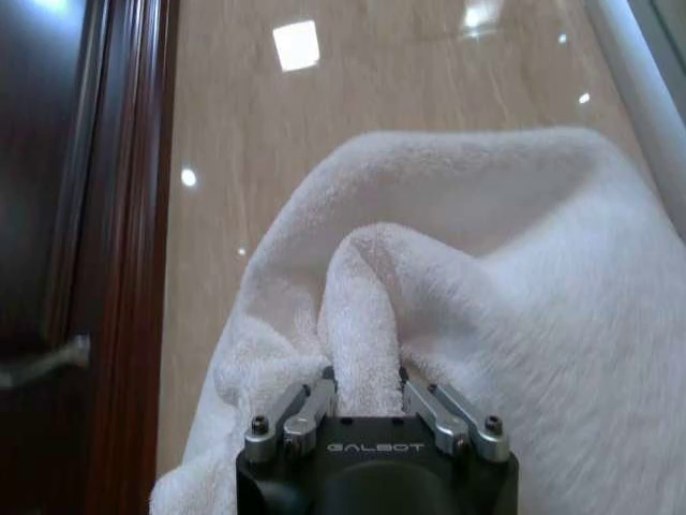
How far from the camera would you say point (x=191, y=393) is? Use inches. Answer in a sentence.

It's about 11.2 inches away.

